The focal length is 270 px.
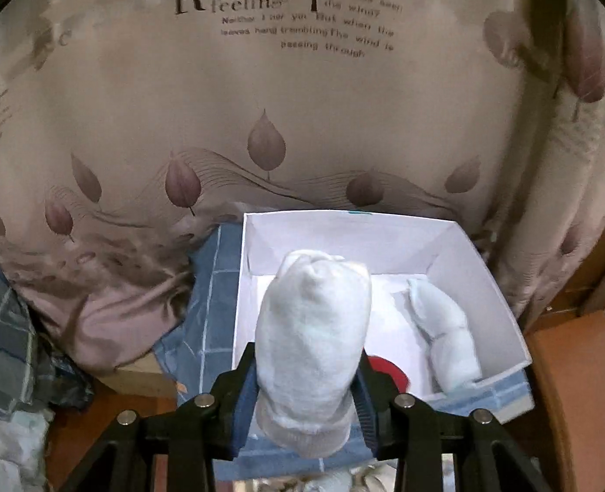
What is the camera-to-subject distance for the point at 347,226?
348 mm

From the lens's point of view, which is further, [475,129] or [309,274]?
[475,129]

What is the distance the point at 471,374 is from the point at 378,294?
0.606ft

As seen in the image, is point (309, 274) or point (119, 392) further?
point (119, 392)

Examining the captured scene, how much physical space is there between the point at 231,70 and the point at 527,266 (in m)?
0.543

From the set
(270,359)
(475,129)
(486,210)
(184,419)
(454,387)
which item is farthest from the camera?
(486,210)

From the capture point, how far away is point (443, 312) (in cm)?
31.0

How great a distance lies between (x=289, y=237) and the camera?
1.149 feet

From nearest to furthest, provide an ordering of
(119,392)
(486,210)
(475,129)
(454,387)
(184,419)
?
(184,419) → (454,387) → (475,129) → (486,210) → (119,392)

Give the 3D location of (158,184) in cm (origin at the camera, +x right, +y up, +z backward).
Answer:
(-22.0, 9.9, -36.3)

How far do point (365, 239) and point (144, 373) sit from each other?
0.535m

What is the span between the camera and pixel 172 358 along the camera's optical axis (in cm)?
47.0

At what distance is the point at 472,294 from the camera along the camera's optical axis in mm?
304

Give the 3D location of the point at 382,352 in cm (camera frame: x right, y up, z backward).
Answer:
(10.6, -13.8, -32.1)

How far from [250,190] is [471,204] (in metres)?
0.381

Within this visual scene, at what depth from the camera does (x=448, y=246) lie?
1.198 ft

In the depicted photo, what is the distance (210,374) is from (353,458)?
0.191 meters

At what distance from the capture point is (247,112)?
30.2cm

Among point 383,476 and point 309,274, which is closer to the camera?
point 309,274

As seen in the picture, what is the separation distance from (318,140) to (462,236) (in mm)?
239

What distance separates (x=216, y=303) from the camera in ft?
1.152

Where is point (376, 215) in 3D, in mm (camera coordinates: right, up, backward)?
(96, 40, -339)

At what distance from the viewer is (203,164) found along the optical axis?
0.370m
